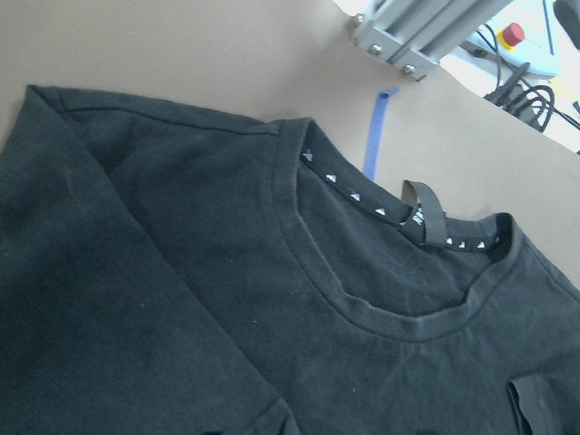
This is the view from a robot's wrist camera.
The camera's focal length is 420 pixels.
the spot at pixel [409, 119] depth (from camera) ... 12.8 inches
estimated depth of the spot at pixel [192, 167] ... 9.1 inches
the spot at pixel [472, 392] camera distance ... 10.9 inches
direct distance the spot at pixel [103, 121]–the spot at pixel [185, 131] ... 1.6 inches
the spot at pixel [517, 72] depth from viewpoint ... 17.6 inches
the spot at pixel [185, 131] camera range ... 9.2 inches
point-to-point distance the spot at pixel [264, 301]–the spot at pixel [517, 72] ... 15.4 inches
